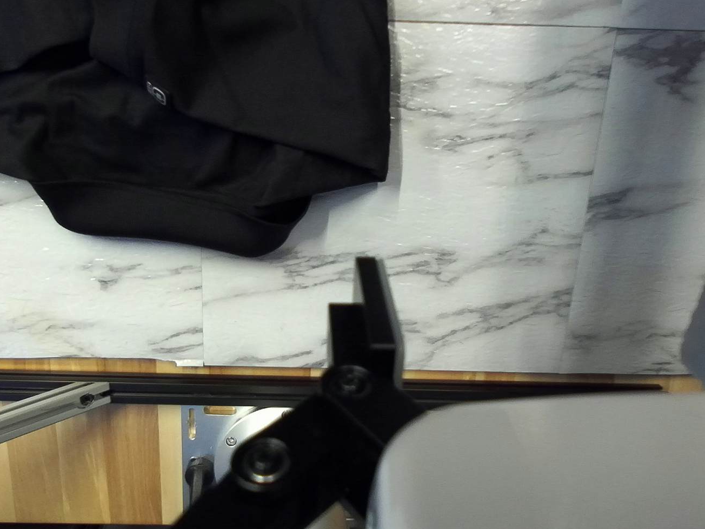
> how far away is pixel (223, 185) from the camera in this shot
(A) 42.5 cm
(B) 88.5 cm
(C) 184.3 cm
A
> Find the distance between pixel (468, 243) and the camera.
(A) 28.6 cm
(B) 46.8 cm
(C) 76.7 cm
(D) 17.4 cm
B
> Checking: how far is pixel (543, 97) from my camera right now?
(A) 86.4 cm
(B) 44.2 cm
B
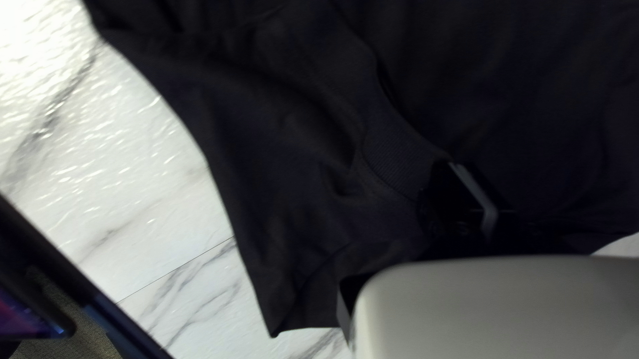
> how far away is pixel (303, 112) from the camera in this shot
(A) 39.7 cm
(B) 21.4 cm
B
> Find the distance between pixel (555, 82) and the camera.
(A) 11.9 cm
(B) 25.1 cm
B
> Checking: how far is pixel (578, 249) from my camera right now?
(A) 11.1 cm
(B) 17.7 cm
(C) 28.2 cm
(D) 45.0 cm
C
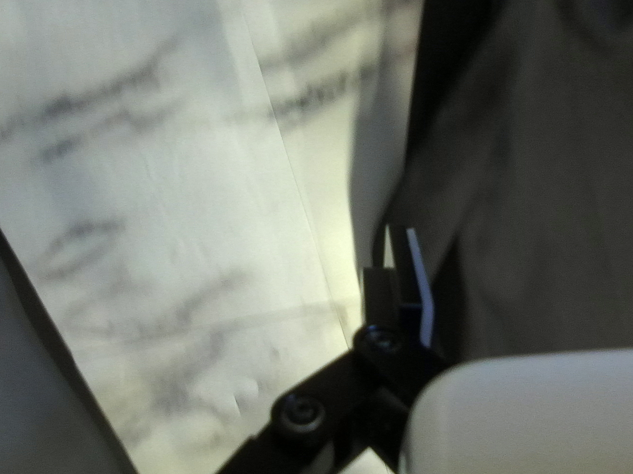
> how far away is pixel (31, 168) from the camera in this shot
(A) 25.2 cm
(B) 12.2 cm
A
> Find the distance between pixel (541, 156) and the camera.
(A) 5.7 cm
(B) 21.9 cm
(C) 42.8 cm
(D) 11.2 cm
B
> Checking: how far is pixel (407, 142) from my camera right now?
(A) 22.5 cm
(B) 12.7 cm
(C) 4.0 cm
(D) 7.2 cm
A
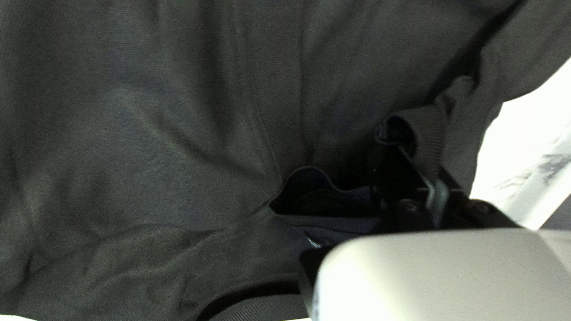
> how far away is pixel (196, 233) from the camera in this shot
(A) 10.7 cm
(B) 71.7 cm
(C) 20.2 cm
(D) 38.0 cm
C
> Find the distance between pixel (89, 227) and the camera.
(A) 17.2 cm
(B) 28.5 cm
A
> Checking: how far is pixel (27, 91) from my camera right now?
(A) 7.9 cm
(B) 12.6 cm
B
